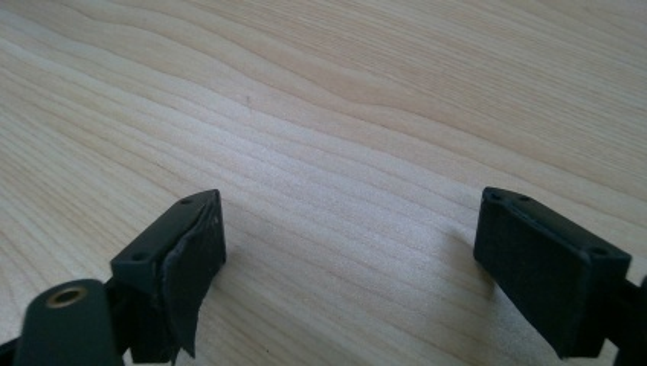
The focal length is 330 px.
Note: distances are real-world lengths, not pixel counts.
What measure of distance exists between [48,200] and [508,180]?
16.2 centimetres

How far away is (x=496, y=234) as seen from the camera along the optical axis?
82mm

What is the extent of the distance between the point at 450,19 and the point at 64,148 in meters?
0.178

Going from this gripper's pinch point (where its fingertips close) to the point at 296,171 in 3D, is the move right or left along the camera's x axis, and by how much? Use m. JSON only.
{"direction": "left", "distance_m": 0.018}

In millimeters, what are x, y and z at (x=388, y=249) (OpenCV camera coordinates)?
(21, 21, 106)

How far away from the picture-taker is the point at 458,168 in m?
0.121

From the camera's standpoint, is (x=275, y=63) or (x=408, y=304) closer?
(x=408, y=304)

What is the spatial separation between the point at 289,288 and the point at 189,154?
62mm

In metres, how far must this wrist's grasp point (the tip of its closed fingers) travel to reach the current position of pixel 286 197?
0.022

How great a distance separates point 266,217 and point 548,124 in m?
0.116

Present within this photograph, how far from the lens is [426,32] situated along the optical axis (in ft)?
0.515

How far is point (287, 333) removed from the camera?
0.308ft

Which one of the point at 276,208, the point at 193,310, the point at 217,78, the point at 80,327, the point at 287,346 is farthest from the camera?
the point at 217,78

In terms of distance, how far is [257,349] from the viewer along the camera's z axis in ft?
0.300

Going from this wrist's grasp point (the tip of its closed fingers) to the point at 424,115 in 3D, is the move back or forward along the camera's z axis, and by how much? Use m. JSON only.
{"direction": "forward", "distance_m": 0.020}

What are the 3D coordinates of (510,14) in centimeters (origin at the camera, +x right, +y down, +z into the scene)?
(9.4, -8.5, 16.4)

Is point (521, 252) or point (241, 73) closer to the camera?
point (521, 252)

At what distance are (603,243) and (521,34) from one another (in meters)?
0.133

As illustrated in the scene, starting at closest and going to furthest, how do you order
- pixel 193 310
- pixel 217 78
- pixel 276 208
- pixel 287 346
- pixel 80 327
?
pixel 80 327, pixel 193 310, pixel 287 346, pixel 276 208, pixel 217 78

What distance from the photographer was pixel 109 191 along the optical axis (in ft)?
0.377

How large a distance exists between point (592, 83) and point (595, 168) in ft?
0.152

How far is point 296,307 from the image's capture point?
97 millimetres

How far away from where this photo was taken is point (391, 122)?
0.130 meters

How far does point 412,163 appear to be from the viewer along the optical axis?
12.1 centimetres

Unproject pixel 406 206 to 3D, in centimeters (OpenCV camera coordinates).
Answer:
(2.9, 0.8, 11.3)

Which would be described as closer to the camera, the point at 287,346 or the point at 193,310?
the point at 193,310

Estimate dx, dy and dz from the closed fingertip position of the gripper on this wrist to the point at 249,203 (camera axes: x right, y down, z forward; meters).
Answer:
(-0.034, -0.002, 0.001)
